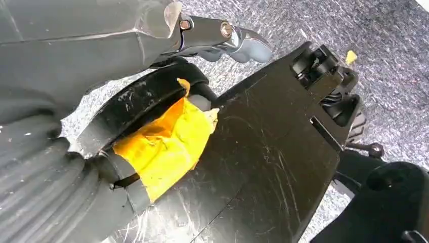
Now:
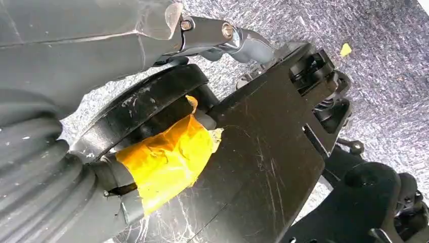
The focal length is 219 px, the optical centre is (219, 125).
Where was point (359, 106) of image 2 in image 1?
[374, 112]
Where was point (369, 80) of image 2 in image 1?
[380, 85]
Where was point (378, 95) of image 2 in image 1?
[392, 99]
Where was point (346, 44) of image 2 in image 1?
[350, 51]
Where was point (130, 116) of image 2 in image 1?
[126, 110]
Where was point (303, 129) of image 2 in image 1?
[311, 122]
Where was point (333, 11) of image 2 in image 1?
[333, 21]
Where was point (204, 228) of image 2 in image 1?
[208, 225]
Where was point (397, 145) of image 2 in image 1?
[422, 150]
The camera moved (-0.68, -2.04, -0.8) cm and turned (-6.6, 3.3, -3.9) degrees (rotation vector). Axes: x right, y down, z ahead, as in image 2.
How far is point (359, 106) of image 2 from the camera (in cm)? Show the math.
Match in image 1: (374, 112)
Lens distortion: small
Corrected for the turn = (374, 112) rotated by (6.6, -3.3, 3.9) degrees = (359, 97)
Shift in y = 97 - 106 = -9 px, too small to triangulate
Estimated depth ≈ 54.3 cm
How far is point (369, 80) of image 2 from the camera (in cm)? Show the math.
Match in image 1: (380, 85)
Lens distortion: small
Corrected for the turn = (380, 85) rotated by (6.6, -3.3, 3.9) degrees = (368, 71)
Shift in y = 71 - 80 = -9 px, too small to triangulate
Estimated depth ≈ 52.4 cm
